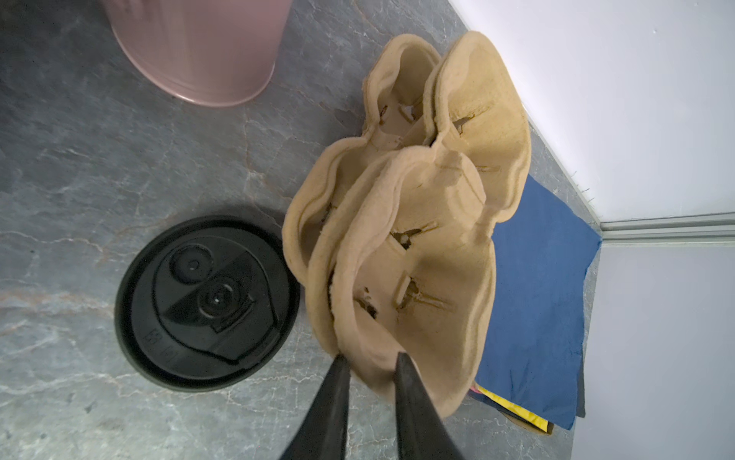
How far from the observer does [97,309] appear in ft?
0.456

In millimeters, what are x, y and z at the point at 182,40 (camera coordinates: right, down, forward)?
(-86, -78, 118)

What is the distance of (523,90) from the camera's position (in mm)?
392

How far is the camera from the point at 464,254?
153 millimetres

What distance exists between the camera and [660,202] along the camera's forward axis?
43.6 centimetres

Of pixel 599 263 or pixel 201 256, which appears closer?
pixel 201 256

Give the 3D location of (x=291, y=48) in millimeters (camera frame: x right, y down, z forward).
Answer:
(-64, -130, 206)

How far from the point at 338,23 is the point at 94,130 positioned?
19.3 cm

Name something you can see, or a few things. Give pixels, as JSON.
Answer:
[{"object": "tan moulded-pulp cup carrier", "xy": [429, 239]}]

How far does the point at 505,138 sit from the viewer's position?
0.606ft

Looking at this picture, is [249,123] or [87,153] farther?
[249,123]

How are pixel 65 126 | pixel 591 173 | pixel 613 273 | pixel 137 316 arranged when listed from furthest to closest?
pixel 613 273 → pixel 591 173 → pixel 65 126 → pixel 137 316

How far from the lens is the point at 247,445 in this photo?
169 millimetres

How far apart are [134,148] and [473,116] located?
21.7 cm

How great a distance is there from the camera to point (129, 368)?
0.143m

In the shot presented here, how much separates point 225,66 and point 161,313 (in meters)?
0.122

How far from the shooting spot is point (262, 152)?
0.616 feet

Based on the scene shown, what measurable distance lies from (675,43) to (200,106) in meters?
0.479
